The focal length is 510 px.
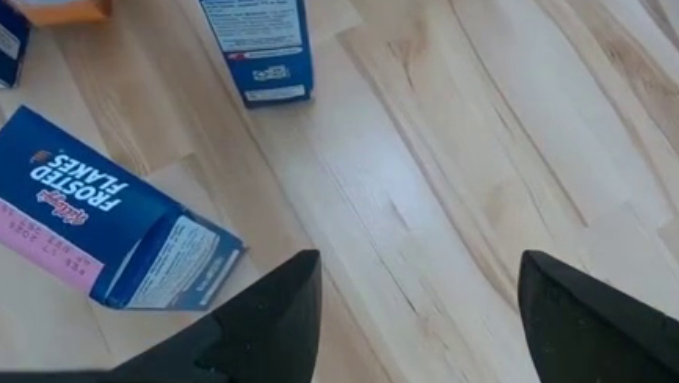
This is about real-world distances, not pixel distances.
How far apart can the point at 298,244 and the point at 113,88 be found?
0.148 metres

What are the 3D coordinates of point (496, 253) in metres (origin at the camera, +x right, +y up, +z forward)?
(0.092, -0.036, 0.292)

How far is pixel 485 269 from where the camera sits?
0.951 ft

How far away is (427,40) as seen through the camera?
32.4 centimetres

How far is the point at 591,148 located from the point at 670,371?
0.280 meters

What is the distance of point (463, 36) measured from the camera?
1.063 feet

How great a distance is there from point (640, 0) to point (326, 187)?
25.1cm

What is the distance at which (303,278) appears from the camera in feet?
0.288

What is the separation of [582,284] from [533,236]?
0.223 metres

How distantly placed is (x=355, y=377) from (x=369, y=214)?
0.091 m

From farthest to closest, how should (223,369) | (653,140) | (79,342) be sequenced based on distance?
(653,140)
(79,342)
(223,369)

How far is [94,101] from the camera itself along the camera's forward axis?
12.37 inches

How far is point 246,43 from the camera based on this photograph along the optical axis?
9.21 inches

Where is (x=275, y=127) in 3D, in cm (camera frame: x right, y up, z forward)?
(-3.8, 3.9, 31.0)

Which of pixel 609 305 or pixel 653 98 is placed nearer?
pixel 609 305

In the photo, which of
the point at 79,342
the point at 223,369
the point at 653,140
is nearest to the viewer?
the point at 223,369

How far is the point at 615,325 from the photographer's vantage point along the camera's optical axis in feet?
0.226

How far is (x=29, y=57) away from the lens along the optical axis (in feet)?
1.053

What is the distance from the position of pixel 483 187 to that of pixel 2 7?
11.64 inches

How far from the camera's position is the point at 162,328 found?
0.931ft

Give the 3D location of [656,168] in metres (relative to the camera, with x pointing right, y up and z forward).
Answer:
(0.199, 0.014, 0.302)
